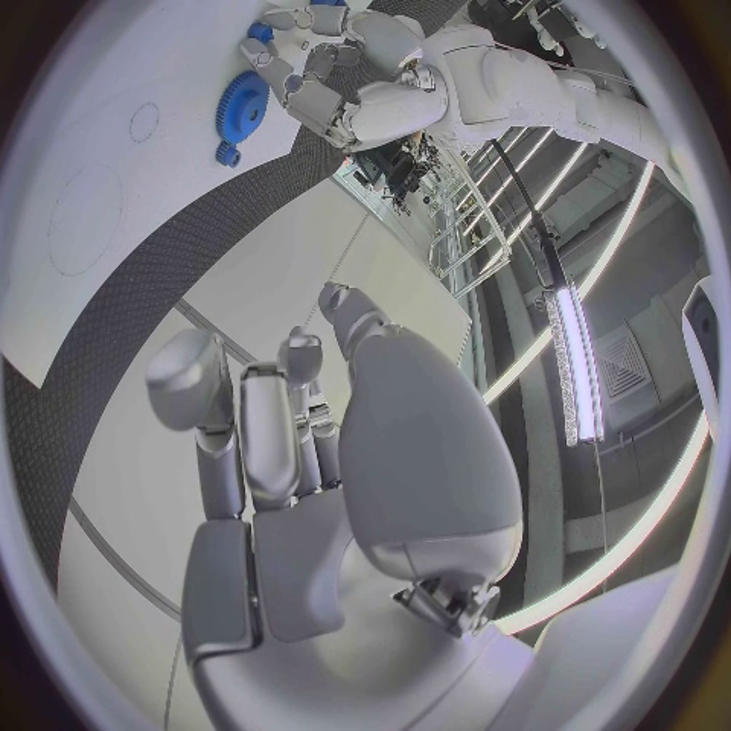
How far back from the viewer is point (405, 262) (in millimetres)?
1107

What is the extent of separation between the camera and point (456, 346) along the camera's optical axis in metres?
1.299

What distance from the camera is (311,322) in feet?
3.373

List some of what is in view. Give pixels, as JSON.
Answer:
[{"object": "blue gear", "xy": [241, 108]}]

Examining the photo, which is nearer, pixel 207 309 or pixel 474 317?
pixel 207 309

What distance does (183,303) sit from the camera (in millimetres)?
760

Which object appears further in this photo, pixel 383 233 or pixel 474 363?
pixel 474 363

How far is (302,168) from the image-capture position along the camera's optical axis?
339mm

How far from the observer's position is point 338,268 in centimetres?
103.7

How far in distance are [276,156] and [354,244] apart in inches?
33.59

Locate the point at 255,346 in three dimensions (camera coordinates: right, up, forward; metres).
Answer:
(-0.511, 0.072, 0.926)

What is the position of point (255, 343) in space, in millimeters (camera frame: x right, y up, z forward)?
(-511, 84, 924)

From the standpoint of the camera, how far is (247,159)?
17.6 centimetres

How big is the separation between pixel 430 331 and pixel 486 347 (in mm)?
1629

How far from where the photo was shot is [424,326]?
1.207 m

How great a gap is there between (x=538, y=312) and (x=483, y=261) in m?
1.234

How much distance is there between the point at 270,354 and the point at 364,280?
586 mm

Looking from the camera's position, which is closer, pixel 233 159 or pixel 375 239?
pixel 233 159
